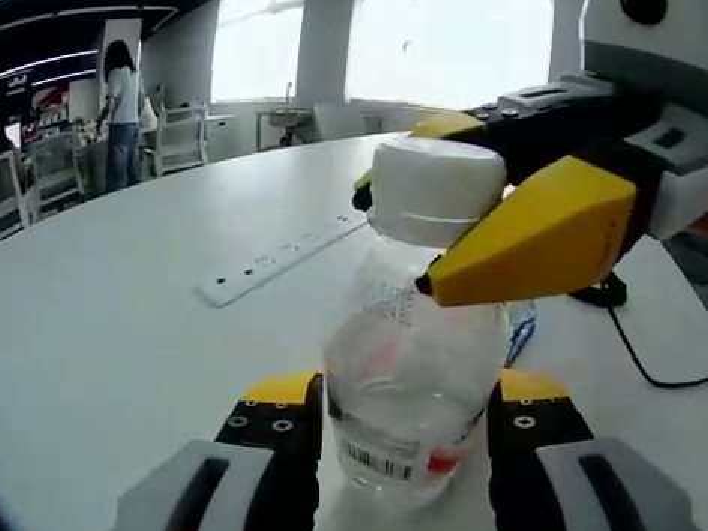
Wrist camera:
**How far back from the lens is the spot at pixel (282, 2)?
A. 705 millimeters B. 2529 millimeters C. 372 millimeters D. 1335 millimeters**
B

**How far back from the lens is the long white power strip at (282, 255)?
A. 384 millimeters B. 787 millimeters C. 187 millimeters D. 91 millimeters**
A

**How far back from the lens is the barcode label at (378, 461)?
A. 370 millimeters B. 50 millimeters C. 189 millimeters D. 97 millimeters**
D

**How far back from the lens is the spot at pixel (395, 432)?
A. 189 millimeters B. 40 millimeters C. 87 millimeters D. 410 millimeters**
C

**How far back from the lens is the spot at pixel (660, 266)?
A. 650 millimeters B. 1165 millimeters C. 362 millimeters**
C

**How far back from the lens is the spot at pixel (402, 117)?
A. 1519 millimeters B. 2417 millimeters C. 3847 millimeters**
B

